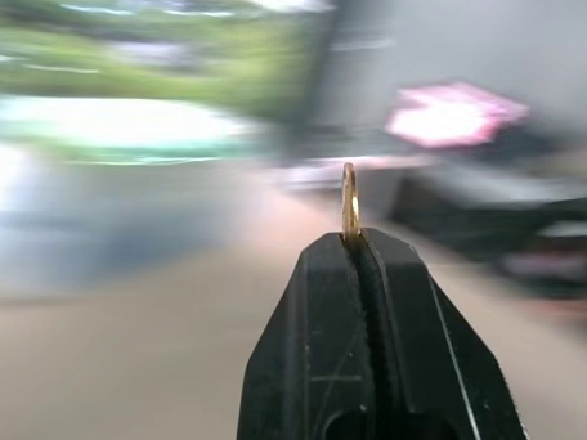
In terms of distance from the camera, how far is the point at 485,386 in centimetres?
6.1

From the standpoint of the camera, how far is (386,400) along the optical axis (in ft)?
0.20

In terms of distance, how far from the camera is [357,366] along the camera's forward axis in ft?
0.20

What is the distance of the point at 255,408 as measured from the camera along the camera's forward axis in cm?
6.1

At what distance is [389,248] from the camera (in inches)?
3.29

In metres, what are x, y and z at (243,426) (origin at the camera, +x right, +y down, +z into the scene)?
(-0.006, 0.025, 0.060)

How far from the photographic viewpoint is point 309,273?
0.249 feet

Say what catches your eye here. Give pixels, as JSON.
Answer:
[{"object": "gold coin", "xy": [349, 203]}]

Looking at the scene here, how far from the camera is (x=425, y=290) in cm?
7.3

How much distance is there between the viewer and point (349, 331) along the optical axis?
0.216 ft

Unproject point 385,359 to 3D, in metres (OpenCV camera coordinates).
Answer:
(0.012, 0.018, 0.065)
